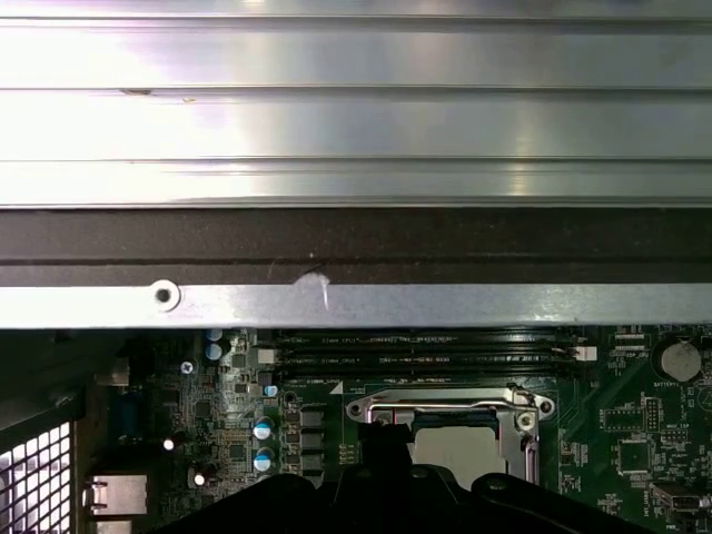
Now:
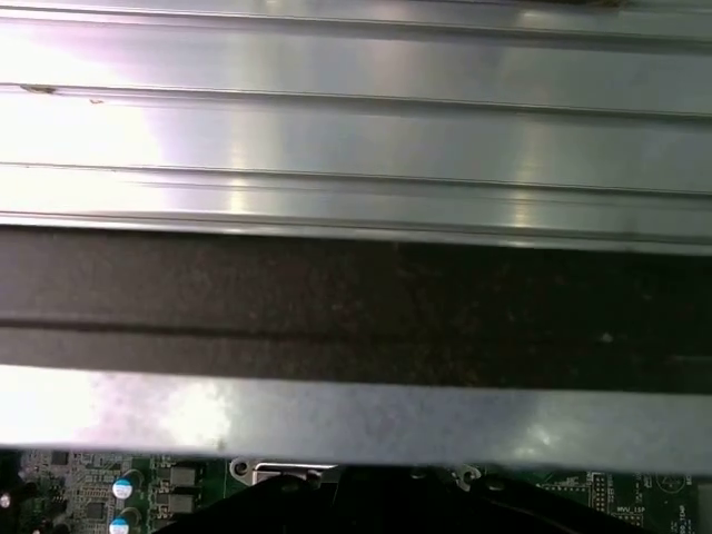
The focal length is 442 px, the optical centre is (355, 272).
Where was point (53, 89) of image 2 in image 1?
[149, 91]
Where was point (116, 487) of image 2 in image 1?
[257, 430]
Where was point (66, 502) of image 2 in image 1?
[211, 445]
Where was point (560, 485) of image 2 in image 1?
[619, 409]
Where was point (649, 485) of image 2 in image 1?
[691, 405]
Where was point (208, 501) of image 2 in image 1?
[331, 440]
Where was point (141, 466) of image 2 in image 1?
[271, 413]
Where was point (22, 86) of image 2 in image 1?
[121, 89]
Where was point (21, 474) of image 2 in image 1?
[172, 425]
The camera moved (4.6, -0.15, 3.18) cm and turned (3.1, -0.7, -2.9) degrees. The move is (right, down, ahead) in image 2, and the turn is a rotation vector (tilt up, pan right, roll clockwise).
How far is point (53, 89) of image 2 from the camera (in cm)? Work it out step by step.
Match in image 1: (149, 91)
Lens distortion: small
Corrected for the turn = (149, 91) rotated by (-3.1, 0.7, 2.9) degrees = (168, 110)
Parallax in x = 168 − 53 = 115 px
Pixels from centre = 168 − 355 = -187 px
Depth = (focal length × move right − pixels from centre × move ahead) / parallax = (442 × 4.6 − (-187) × 3.18) / 115 = (2033.2 − (-594.66)) / 115 = 2627.86 / 115 = 22.9 cm
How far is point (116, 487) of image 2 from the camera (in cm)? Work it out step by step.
Match in image 1: (257, 430)
Lens distortion: small
Corrected for the turn = (257, 430) rotated by (-3.1, 0.7, 2.9) degrees = (252, 452)
Parallax in x = 252 − 116 = 136 px
Pixels from centre = 252 − 355 = -103 px
Depth = (focal length × move right − pixels from centre × move ahead) / parallax = (442 × 4.6 − (-103) × 3.18) / 136 = (2033.2 − (-327.54)) / 136 = 2360.74 / 136 = 17.4 cm
